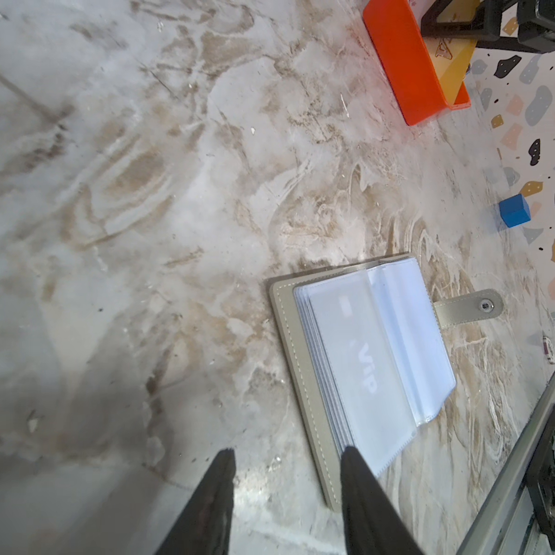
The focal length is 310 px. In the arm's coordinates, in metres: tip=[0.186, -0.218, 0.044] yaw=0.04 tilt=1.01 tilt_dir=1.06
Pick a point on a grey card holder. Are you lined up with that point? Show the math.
Grey card holder: at (362, 365)
Going straight down, the gripper lands at: (222, 460)
Error right in the image: about 0.075 m
Error up in the image: about 0.037 m
Image right, in the arm's axes = (cos(yaw), sin(yaw)) = (cos(0.04), sin(0.04)) = (0.999, 0.040)
Image up, in the arm's axes = (-sin(yaw), cos(yaw)) = (-0.040, 0.999)
Move = error right * image right + error up * image up = 0.075 * (0.999, 0.040) + 0.037 * (-0.040, 0.999) = (0.073, 0.040) m
Target = tip + move = (0.186, -0.218) + (0.073, 0.040) = (0.259, -0.178) m
Length of the move = sqrt(0.073^2 + 0.040^2) = 0.083 m
Lined up (within 0.02 m)? 0.083 >= 0.02, so no
